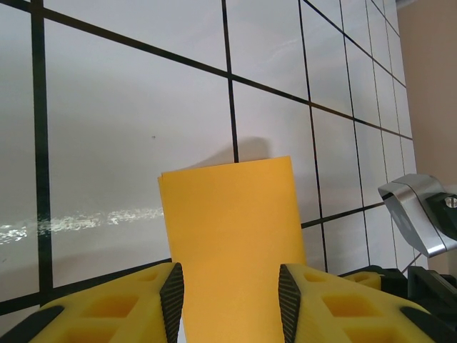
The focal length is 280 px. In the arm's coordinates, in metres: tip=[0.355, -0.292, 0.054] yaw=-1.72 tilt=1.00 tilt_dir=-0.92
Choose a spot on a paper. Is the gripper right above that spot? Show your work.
Paper: pixel (229, 221)
Going straight down, the gripper lands at: (156, 264)
Gap right in the picture ≈ 0.041 m
Gap up in the picture ≈ 0.019 m
Picture right, in the arm's axes = (cos(yaw), sin(yaw)) = (cos(-1.72), sin(-1.72)) = (-0.149, -0.989)
Picture up, in the arm's axes = (-sin(yaw), cos(yaw)) = (0.989, -0.149)
Move = gap right · picture right + gap up · picture up = 0.041 · (-0.149, -0.989) + 0.019 · (0.989, -0.149) = (0.013, -0.043) m
Target = tip + move = (0.355, -0.292) + (0.013, -0.043) = (0.368, -0.335) m
Length of the move = √(0.013² + (-0.043)²) = 0.045 m
Lined up (within 0.02 m)? 0.045 ≥ 0.02, so no
